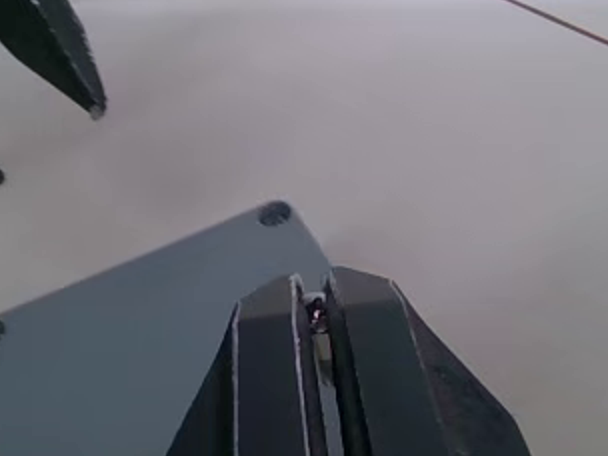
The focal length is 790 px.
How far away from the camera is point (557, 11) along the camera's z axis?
1.084ft

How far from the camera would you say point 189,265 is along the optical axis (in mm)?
156

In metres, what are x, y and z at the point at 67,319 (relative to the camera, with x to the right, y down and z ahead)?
(-0.047, 0.018, 0.150)

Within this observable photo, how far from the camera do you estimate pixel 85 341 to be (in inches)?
5.74

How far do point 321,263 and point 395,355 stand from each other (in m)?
0.08

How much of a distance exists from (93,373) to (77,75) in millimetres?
66

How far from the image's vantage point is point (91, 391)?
13.8 centimetres

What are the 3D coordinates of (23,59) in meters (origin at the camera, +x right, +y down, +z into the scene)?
(-0.066, -0.040, 0.181)

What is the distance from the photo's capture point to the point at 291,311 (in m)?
0.09

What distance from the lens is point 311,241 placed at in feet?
0.52

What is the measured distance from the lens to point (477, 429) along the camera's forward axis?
68mm

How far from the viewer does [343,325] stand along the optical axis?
8.2 centimetres
